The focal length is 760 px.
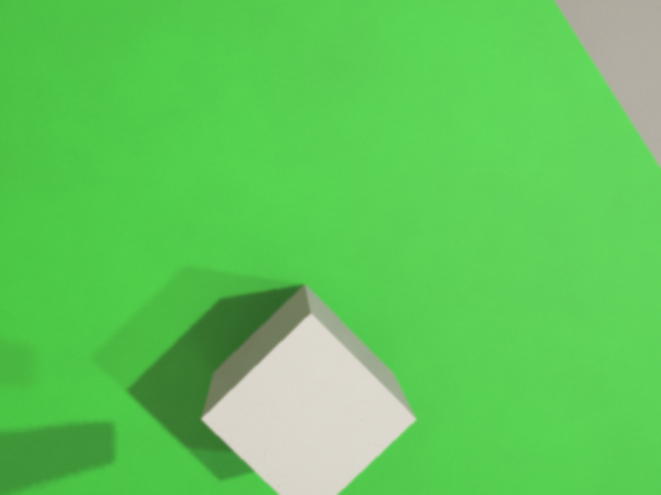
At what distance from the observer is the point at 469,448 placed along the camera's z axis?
0.240 metres

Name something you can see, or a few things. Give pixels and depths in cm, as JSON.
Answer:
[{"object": "cube", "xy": [307, 403], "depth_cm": 19.4}]

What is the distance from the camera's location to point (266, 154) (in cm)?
22.3

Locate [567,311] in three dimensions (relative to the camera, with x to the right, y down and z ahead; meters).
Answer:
(0.072, 0.019, 0.236)

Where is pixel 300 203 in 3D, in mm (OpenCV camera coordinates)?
(-9, -13, 226)

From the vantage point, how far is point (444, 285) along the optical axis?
232 millimetres

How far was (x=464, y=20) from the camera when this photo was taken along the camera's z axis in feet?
0.726

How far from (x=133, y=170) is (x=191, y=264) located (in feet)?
0.108

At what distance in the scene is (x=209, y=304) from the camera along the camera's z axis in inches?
8.98

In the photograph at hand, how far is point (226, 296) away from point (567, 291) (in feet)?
0.341

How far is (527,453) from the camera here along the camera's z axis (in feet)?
0.793

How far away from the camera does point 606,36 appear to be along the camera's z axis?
0.226 m

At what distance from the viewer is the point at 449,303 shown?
0.233 m
